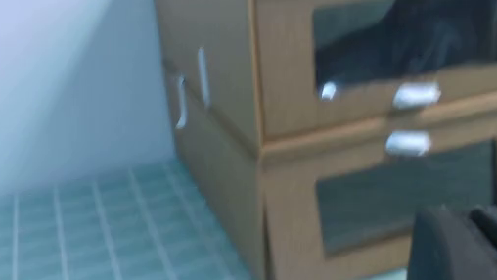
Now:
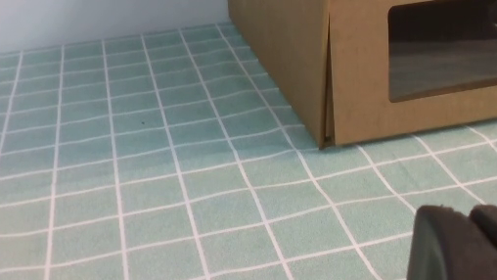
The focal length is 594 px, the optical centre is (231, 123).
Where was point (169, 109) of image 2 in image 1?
[122, 265]
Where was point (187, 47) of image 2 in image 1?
[137, 190]
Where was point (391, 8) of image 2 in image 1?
[317, 180]
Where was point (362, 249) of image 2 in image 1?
out of view
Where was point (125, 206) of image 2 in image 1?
out of view
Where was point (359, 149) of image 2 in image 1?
out of view
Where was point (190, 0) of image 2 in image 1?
[138, 141]
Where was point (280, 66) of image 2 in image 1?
[225, 216]
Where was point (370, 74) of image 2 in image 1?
[304, 237]
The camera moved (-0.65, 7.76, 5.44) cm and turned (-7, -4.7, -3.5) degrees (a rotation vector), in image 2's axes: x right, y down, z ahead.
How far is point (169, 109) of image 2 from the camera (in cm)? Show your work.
In image 1: (122, 265)
Lens distortion: small
With the camera's turn undone = (122, 265) rotated by (7, 4.7, 3.5) degrees = (167, 184)
Shift in y = 184 - 109 = 75 px
Pixels from centre = 184 - 123 = 61 px
Depth = (focal length * move down - pixels from centre * move ahead) / shift = (594 * 7.76 - 61 * 5.44) / 75 = (4609.44 - 331.84) / 75 = 4277.6 / 75 = 57.0 cm
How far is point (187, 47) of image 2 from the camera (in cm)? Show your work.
In image 1: (137, 190)
Lens distortion: small
With the camera's turn undone = (137, 190) rotated by (7, 4.7, 3.5) degrees = (185, 113)
Shift in y = 113 - 47 = 66 px
Pixels from centre = 113 - 123 = -10 px
Depth = (focal length * move down - pixels from centre * move ahead) / shift = (594 * 7.76 - (-10) * 5.44) / 66 = (4609.44 - (-54.4)) / 66 = 4663.84 / 66 = 70.7 cm
